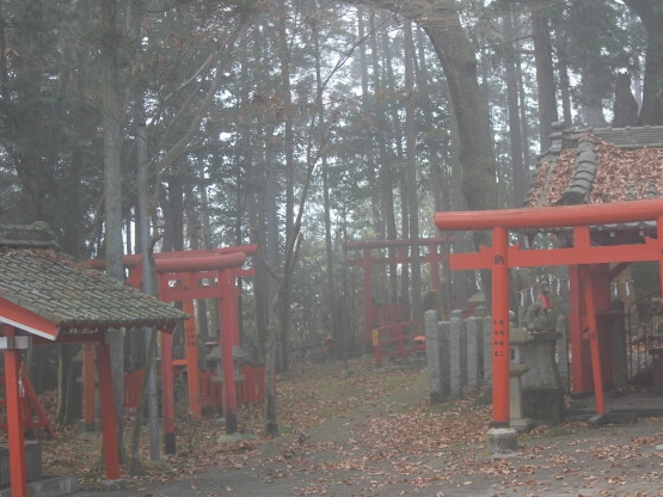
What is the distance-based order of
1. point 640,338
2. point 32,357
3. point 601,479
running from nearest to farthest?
point 601,479, point 640,338, point 32,357

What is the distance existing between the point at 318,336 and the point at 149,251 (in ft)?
73.6

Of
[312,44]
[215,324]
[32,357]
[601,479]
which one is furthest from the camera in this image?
[215,324]

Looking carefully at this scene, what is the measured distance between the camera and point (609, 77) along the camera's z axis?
91.5 ft

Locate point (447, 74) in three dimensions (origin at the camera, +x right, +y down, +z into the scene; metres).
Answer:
(2.44, -3.66, 19.24)

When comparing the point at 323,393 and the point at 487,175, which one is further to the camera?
the point at 323,393

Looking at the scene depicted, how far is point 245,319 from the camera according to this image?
3807cm

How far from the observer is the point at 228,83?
26804 mm

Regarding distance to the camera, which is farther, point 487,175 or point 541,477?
point 487,175

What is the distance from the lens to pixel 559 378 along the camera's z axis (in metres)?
14.4

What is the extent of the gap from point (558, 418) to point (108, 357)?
22.3ft

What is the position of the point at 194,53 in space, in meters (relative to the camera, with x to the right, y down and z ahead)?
(-2.76, -3.93, 18.46)

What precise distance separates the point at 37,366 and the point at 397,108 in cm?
1641

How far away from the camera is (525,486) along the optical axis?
9594 millimetres

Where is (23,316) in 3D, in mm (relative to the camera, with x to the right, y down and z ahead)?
(-3378, 740, 10069)

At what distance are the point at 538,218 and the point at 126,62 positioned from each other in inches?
290

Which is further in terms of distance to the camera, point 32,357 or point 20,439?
point 32,357

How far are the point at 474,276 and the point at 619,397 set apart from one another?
20.7 meters

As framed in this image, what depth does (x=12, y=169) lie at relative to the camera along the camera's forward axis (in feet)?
79.3

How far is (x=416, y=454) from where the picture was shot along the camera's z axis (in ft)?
44.0

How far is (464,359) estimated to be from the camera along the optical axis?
18657 mm

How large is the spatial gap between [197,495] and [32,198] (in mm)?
11125

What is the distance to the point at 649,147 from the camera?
598 inches
